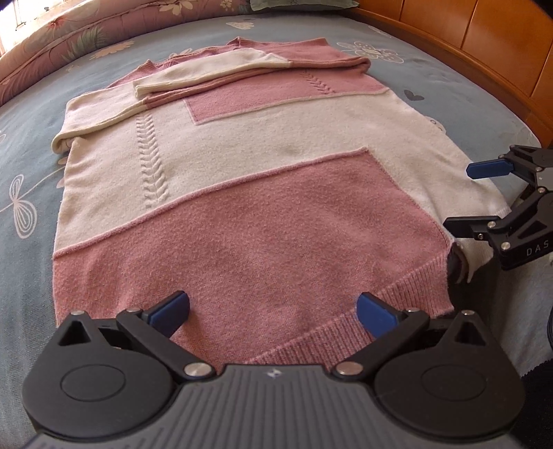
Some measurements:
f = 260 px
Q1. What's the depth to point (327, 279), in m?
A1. Somewhere near 0.161 m.

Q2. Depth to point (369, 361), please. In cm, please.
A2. Approximately 6.3 cm.

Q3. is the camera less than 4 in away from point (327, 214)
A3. No.

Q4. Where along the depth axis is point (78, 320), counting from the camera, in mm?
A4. 72 mm from the camera.

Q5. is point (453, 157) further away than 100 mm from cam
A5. Yes.

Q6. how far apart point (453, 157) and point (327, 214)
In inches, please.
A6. 7.9 in or so.

